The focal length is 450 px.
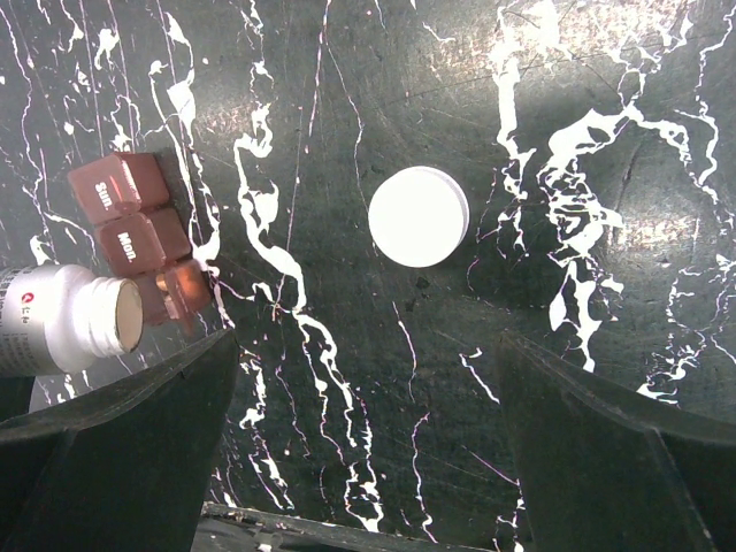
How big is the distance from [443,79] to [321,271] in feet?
0.328

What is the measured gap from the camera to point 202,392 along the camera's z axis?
119 mm

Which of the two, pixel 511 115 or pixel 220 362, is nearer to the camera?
pixel 220 362

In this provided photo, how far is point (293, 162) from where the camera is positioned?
20.2 cm

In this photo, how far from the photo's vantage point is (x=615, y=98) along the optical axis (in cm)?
15.2

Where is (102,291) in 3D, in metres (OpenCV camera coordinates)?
(-0.117, 0.005, 0.196)

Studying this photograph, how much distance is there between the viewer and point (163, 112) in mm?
216

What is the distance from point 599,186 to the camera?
163 millimetres

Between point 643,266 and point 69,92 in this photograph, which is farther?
point 69,92

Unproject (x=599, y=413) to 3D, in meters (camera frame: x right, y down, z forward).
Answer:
(0.042, 0.024, 0.081)

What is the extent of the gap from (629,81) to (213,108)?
169 mm

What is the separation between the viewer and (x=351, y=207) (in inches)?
7.86

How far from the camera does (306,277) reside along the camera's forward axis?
22.1cm

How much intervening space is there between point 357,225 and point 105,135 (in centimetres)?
14.6

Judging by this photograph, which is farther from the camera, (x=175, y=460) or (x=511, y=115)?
(x=511, y=115)

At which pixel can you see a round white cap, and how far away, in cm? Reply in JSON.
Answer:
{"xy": [419, 216], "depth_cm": 17.8}

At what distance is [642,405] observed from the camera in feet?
0.278

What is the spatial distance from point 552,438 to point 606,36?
0.130m
